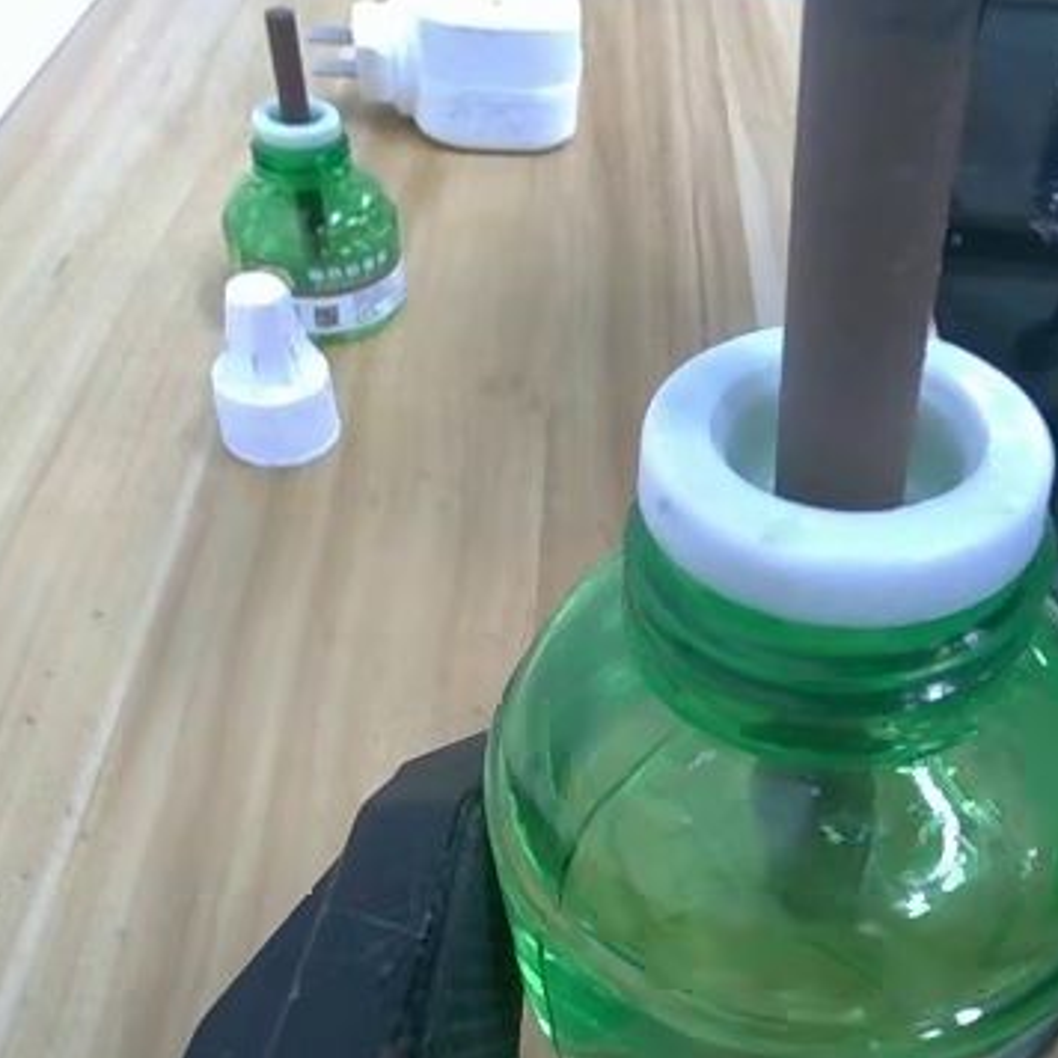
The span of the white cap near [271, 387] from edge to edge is 0.024 m.
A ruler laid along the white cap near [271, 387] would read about 0.039 m.
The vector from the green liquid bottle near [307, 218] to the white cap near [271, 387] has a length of 0.052 m.
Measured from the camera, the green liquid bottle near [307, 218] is 0.269 m away.
